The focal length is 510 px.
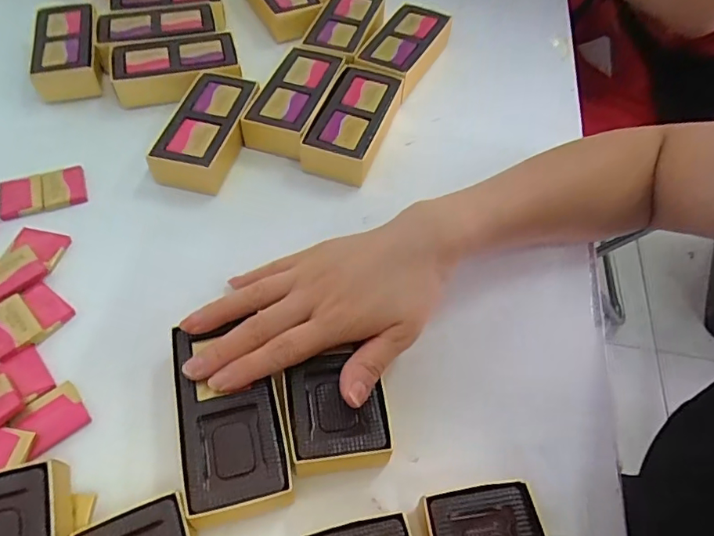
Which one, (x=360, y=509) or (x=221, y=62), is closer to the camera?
(x=360, y=509)

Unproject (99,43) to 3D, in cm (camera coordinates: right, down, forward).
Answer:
(-24.3, -21.1, 47.3)

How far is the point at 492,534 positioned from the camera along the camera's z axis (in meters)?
0.27

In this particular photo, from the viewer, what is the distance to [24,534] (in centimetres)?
23.9

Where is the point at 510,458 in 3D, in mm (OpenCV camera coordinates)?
(93, 115, 313)

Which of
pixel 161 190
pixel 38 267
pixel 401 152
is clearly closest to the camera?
pixel 38 267

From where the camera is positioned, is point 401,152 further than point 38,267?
Yes

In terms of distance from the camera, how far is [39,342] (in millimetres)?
331

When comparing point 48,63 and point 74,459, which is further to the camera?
point 48,63

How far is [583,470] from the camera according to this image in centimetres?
31.1

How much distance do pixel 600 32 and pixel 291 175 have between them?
0.63 m

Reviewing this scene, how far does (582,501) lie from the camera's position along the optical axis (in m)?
0.30

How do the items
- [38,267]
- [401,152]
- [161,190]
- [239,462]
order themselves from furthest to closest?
[401,152], [161,190], [38,267], [239,462]

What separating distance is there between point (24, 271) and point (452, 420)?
0.31 meters

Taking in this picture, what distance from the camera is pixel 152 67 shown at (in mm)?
458

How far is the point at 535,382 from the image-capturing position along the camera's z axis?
342 mm

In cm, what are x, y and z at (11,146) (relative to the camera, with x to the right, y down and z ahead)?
(-32.9, -11.6, 47.4)

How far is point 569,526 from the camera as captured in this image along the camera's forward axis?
0.30m

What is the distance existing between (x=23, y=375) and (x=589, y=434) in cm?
35.6

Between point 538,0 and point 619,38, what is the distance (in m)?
0.21

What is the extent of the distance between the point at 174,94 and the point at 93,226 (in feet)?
0.50

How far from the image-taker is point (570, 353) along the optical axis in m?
0.36

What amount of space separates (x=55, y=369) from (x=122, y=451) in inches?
2.85
